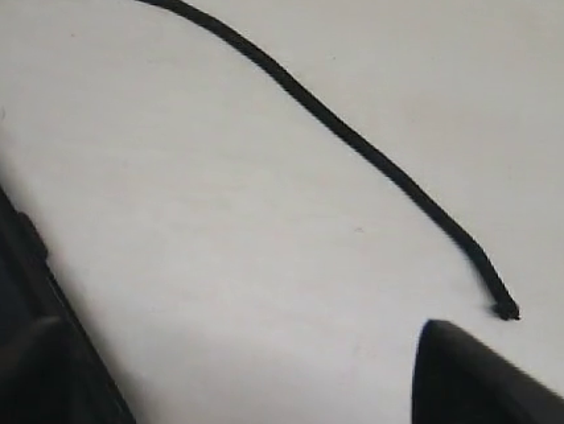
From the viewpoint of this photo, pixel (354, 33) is thirty-eight centimetres away.
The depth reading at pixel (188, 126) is thirty-seven centimetres.
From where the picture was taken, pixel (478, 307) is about thirty-six centimetres away.
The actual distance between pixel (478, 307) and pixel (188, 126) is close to nineteen centimetres.
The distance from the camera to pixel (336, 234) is thirty-six centimetres.
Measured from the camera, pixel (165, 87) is thirty-seven centimetres away.
